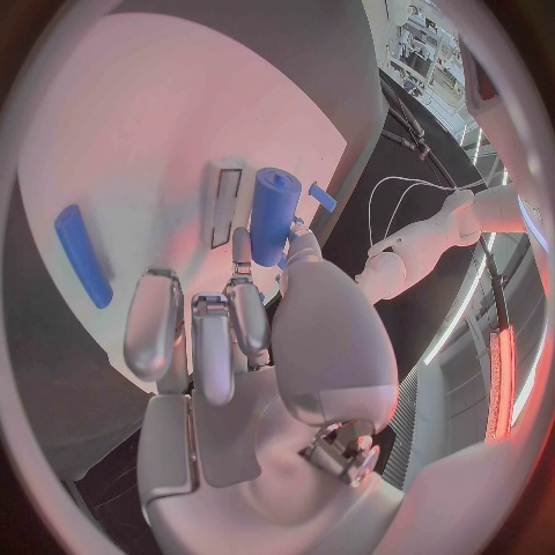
- the surface at (x=220, y=231) depth from viewpoint: 4.9 inches
- camera depth of the surface at (x=239, y=222): 5.3 inches
- the surface at (x=258, y=273) depth: 10.5 inches
- the surface at (x=206, y=138) depth (from camera): 3.0 inches
